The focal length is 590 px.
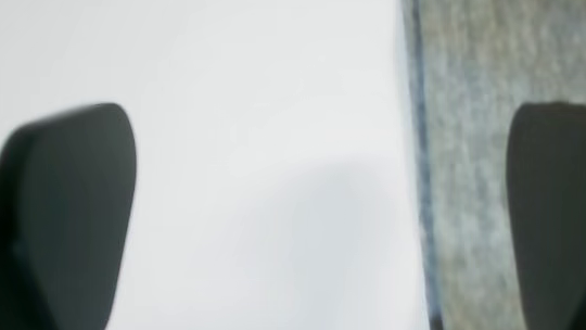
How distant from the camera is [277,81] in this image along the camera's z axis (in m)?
0.170

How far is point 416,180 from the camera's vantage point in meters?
0.157

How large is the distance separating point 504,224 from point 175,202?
96mm

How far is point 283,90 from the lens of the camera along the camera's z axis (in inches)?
6.68

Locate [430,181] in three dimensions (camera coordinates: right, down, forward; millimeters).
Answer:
(37, 4, 156)

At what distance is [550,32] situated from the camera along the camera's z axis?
0.147 m

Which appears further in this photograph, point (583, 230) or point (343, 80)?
point (343, 80)

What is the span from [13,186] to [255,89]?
105 millimetres

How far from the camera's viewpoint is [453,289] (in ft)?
0.505

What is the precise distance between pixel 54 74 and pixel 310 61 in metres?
0.086

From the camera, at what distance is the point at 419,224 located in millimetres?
157

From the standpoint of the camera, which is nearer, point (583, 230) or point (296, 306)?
point (583, 230)

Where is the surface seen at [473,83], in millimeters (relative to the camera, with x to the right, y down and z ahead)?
(48, -21, 152)

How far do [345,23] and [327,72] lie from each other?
1.4cm

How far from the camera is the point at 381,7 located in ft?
0.525

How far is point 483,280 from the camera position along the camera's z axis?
15.1 cm

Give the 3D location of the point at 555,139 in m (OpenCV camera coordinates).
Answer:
(0.038, -0.004, 0.082)

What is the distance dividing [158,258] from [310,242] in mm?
49

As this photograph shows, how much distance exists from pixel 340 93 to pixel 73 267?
0.097 metres

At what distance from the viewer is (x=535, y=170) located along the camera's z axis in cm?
8.9
